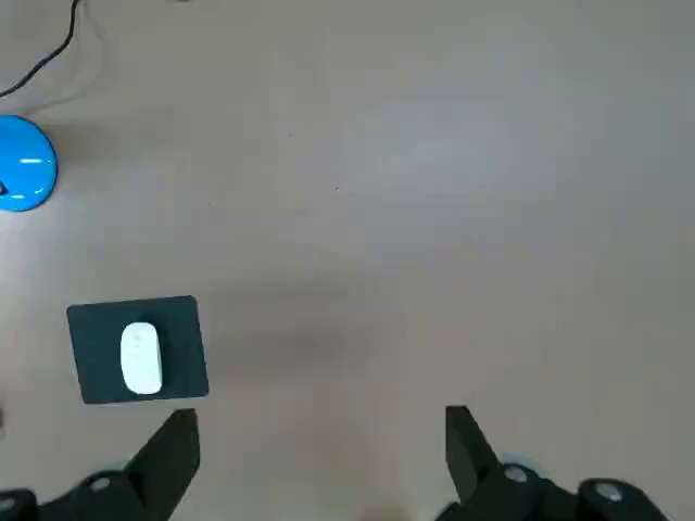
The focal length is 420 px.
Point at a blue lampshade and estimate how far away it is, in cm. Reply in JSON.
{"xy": [27, 154], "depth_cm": 61.0}
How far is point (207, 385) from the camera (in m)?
0.669
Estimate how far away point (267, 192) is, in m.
0.625
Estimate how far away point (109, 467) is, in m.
0.695
